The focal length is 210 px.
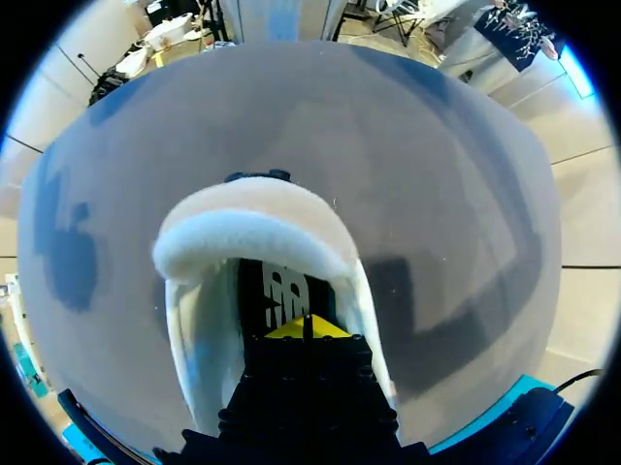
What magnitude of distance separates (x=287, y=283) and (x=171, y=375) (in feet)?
0.555

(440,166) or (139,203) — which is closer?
(139,203)

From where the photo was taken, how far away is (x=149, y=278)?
0.139m

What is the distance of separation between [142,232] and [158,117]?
125 mm

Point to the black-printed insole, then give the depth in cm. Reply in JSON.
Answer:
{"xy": [282, 292], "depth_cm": 11.0}

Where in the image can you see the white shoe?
(253, 233)

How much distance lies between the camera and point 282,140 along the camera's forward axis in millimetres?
159

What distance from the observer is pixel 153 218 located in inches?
5.64

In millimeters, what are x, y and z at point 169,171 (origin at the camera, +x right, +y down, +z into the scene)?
(-126, -59, 147)

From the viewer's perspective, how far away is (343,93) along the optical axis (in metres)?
0.169

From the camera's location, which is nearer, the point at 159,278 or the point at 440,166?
the point at 159,278

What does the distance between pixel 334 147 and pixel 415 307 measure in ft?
0.528

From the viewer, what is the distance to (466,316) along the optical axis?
6.68 inches

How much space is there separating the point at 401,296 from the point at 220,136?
0.699 feet

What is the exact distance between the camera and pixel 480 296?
17.4cm

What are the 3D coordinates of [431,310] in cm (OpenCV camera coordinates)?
(11.9, 7.1, 16.5)

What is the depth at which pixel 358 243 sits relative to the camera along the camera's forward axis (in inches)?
6.31

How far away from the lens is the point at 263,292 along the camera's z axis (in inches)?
4.47
